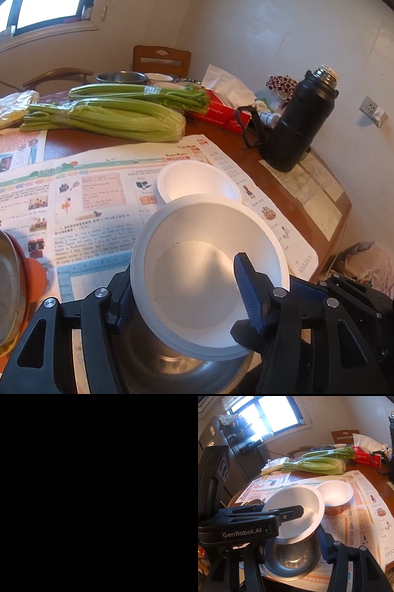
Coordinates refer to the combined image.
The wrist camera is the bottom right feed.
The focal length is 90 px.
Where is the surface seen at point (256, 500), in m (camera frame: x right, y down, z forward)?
(-0.158, 0.023, 0.350)

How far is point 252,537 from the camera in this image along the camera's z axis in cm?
6.3

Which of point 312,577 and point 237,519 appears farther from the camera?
point 312,577

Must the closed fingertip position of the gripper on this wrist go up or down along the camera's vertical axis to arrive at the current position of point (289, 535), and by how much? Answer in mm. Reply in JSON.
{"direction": "down", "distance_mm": 22}

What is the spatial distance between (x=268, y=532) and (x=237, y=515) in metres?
0.043

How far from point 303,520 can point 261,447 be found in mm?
1560

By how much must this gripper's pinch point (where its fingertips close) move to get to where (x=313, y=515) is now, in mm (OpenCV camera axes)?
(30, -11, 30)

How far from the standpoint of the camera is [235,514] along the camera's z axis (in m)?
0.086

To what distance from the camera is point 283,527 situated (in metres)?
0.159

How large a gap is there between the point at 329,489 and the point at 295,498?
5.46 inches

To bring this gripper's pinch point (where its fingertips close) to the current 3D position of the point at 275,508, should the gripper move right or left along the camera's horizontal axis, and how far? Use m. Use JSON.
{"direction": "left", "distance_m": 0.039}

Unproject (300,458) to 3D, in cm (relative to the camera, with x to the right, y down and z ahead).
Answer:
(3.7, -29.9, 73.8)

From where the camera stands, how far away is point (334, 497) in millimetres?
269

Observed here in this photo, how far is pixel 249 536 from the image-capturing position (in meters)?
0.062

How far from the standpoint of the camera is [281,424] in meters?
1.186

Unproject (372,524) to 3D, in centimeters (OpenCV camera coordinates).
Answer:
(18.8, 7.0, 15.8)

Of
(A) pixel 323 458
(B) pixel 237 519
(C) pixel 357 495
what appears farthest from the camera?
(A) pixel 323 458

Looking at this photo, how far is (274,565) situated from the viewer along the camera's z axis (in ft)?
0.512

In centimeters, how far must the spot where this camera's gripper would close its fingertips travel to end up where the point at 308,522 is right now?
3.3

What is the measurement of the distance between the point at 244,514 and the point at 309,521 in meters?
0.106

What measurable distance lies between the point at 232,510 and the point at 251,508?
0.136ft

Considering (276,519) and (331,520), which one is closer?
(276,519)

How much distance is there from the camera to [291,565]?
16.0 cm

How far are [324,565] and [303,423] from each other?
5.056 feet

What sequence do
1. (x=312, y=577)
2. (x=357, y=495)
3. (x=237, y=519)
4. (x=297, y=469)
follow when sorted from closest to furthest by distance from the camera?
(x=237, y=519) → (x=312, y=577) → (x=357, y=495) → (x=297, y=469)

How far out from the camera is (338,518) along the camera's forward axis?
0.213m

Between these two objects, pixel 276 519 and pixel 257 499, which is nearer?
pixel 276 519
